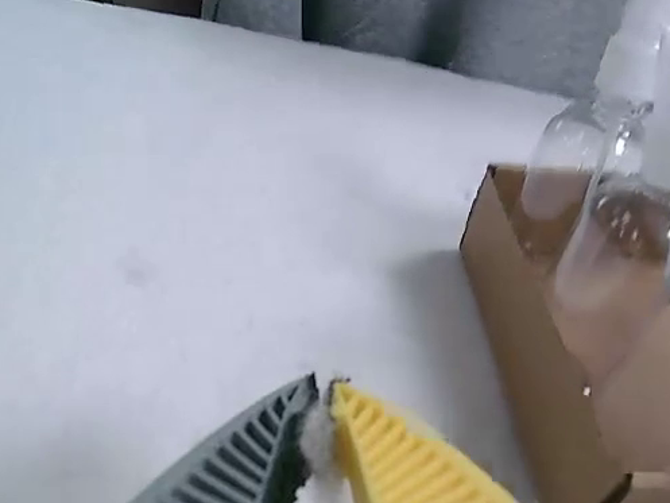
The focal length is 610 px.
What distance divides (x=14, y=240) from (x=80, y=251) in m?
0.031

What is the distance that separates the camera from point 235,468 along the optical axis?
99 mm

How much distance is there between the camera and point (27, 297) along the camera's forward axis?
27.7 cm

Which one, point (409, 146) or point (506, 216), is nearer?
point (506, 216)

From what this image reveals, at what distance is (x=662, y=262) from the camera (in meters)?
0.203

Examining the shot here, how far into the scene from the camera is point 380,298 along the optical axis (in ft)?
0.985

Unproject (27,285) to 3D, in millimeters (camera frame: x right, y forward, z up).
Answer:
(-138, 281, -15)

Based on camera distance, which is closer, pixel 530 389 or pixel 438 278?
pixel 530 389

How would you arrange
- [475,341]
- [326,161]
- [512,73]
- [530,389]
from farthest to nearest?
[512,73], [326,161], [475,341], [530,389]

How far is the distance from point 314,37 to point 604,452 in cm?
44.0

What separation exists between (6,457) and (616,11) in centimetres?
44.1

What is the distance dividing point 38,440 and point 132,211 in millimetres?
134

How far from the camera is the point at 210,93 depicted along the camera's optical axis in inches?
16.58

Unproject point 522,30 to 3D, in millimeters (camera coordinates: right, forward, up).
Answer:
(137, 445, 162)

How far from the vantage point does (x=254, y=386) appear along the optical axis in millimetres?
255

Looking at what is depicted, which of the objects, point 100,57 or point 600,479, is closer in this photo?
point 600,479

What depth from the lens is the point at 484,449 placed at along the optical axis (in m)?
0.245

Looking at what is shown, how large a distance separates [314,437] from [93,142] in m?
0.305

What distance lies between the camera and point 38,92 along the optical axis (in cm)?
39.8

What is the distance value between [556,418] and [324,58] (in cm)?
35.5

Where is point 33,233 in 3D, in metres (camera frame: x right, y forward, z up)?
(-0.147, 0.306, 0.008)

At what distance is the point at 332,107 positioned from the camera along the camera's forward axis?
1.403 feet

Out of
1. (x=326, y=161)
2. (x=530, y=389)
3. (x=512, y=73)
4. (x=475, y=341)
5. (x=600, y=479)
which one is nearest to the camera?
(x=600, y=479)
